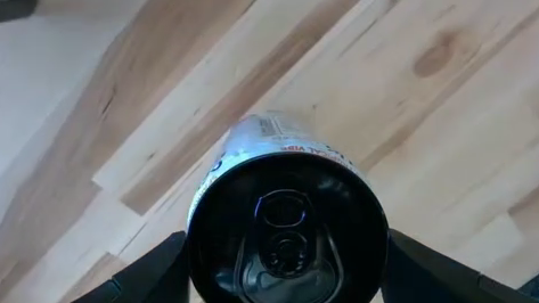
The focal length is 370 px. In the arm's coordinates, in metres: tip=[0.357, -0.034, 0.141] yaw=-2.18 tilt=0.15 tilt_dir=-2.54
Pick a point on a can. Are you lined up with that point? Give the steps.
Can: at (287, 239)
Going straight down, the gripper lands at: (285, 250)
Gap right in the image: about -0.002 m
Gap up in the image: about 0.010 m
Image right, in the arm's axes = (cos(yaw), sin(yaw)) = (cos(-2.18), sin(-2.18)) = (-0.572, -0.820)
Image up, in the arm's axes = (-sin(yaw), cos(yaw)) = (0.820, -0.572)
Move = gap right * image right + gap up * image up = -0.002 * (-0.572, -0.820) + 0.010 * (0.820, -0.572) = (0.009, -0.004) m
New position = tip + move = (0.357, -0.034) + (0.009, -0.004) = (0.366, -0.038) m
Length of the move = sqrt(0.009^2 + (-0.004)^2) = 0.010 m
Lined up (within 0.02 m)? 0.010 < 0.02, so yes
